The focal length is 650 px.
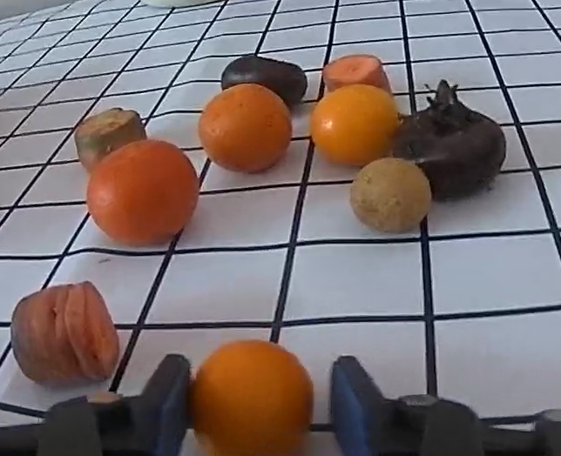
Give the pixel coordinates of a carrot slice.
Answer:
[355, 73]

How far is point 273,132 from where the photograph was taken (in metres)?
0.264

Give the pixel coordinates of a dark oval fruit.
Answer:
(266, 79)

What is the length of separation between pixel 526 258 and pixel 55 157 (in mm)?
239

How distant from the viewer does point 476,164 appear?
226 mm

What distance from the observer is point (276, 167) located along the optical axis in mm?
278

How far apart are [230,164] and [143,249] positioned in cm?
5.2

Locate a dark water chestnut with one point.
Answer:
(451, 151)

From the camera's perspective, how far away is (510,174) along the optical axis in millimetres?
244

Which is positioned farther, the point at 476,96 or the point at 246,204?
the point at 476,96

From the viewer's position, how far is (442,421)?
0.090m

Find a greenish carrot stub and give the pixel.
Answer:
[109, 136]

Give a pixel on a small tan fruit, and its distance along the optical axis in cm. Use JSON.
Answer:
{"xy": [390, 195], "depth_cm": 21.4}

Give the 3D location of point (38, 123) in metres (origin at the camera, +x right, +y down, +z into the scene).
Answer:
(-0.145, -0.063, 0.370)

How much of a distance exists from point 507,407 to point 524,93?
0.189m

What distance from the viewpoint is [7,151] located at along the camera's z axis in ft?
1.135

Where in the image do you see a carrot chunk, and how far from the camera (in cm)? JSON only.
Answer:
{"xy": [65, 331], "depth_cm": 17.7}

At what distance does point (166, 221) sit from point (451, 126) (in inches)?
4.34

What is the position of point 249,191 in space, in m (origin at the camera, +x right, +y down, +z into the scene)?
(-0.013, -0.015, 0.265)

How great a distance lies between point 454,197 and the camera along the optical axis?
238mm

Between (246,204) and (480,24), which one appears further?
(480,24)

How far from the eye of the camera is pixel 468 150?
0.226 metres

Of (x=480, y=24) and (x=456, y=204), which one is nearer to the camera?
(x=456, y=204)
